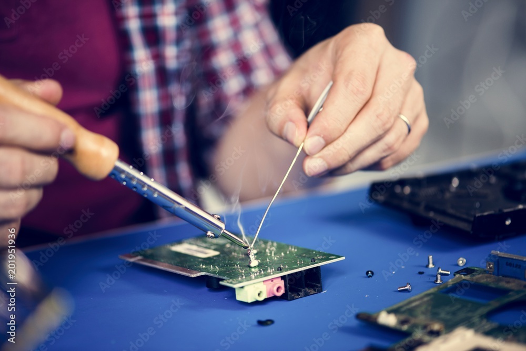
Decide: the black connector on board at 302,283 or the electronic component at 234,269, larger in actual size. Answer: The electronic component
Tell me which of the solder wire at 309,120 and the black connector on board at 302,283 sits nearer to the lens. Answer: The black connector on board
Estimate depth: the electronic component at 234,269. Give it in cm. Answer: 46.0 centimetres
